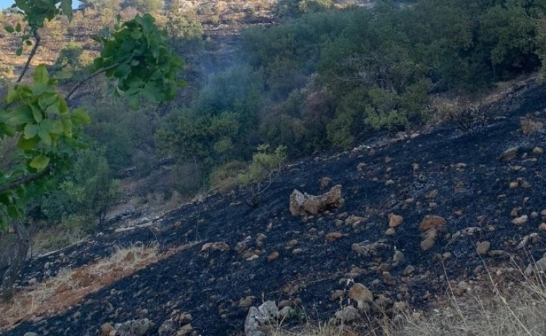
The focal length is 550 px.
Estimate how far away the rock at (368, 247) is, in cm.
428.5
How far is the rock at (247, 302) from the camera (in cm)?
405.9
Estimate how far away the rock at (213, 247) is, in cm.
594.1
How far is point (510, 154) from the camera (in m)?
5.398
